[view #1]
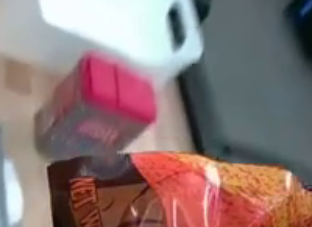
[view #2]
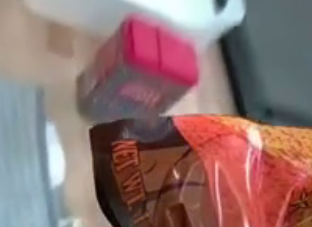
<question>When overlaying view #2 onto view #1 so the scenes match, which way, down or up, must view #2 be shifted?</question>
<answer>down</answer>
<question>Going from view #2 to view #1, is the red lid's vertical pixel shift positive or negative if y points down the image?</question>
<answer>positive</answer>
